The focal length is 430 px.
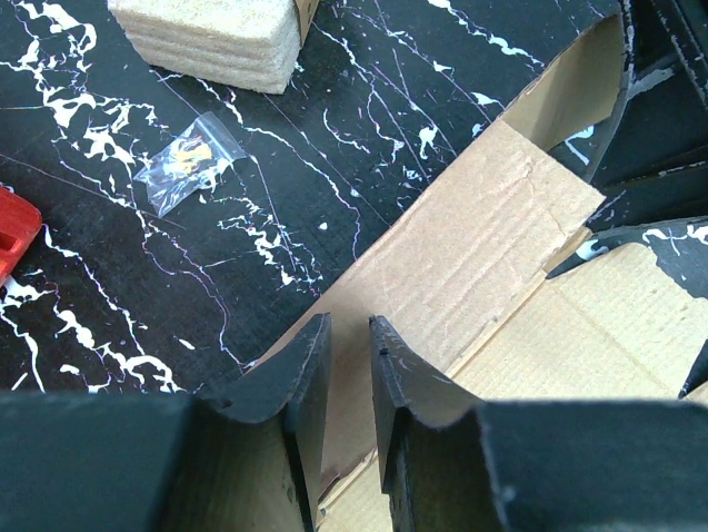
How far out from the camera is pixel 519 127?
0.186 meters

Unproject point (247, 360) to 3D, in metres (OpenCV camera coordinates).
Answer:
(-0.059, 0.052, 0.241)

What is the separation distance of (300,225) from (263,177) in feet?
0.124

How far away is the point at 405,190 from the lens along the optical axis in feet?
0.835

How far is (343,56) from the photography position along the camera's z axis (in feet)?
0.898

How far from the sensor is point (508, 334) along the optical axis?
23.3 centimetres

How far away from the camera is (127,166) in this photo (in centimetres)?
26.7

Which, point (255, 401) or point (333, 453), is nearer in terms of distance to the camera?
point (255, 401)

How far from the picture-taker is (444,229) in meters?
0.159

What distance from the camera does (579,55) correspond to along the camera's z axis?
7.19 inches

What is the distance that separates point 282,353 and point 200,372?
0.512 feet

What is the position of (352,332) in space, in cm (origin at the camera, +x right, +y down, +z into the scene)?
(0.0, 2.4, 15.5)

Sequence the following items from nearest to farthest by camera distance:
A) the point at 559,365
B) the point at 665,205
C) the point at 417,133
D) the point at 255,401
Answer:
the point at 255,401
the point at 665,205
the point at 559,365
the point at 417,133

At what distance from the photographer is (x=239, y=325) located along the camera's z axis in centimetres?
24.5

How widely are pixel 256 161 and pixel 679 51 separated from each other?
0.676 feet

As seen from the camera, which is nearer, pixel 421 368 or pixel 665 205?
pixel 421 368
